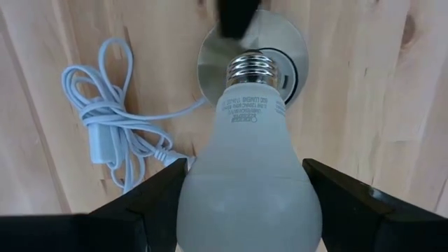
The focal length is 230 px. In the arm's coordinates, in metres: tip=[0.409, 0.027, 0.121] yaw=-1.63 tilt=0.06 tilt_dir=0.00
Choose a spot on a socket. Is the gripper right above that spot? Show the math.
Socket: pixel (288, 75)
Going straight down, the gripper lands at: (248, 166)
Offset right in the picture ≈ 0.045 m
Offset up in the picture ≈ 0.034 m
Picture right, in the arm's axes = (cos(yaw), sin(yaw)) = (cos(-1.63), sin(-1.63)) = (-0.059, -0.998)
Picture up, in the arm's axes = (-sin(yaw), cos(yaw)) = (0.998, -0.059)
Move = offset right · picture right + offset up · picture up = 0.045 · (-0.059, -0.998) + 0.034 · (0.998, -0.059) = (0.031, -0.047) m
Target = tip + move = (0.409, 0.027) + (0.031, -0.047) = (0.440, -0.020) m
Length of the move = √(0.031² + (-0.047)²) = 0.056 m
Lined up (within 0.02 m)? 0.056 ≥ 0.02, so no
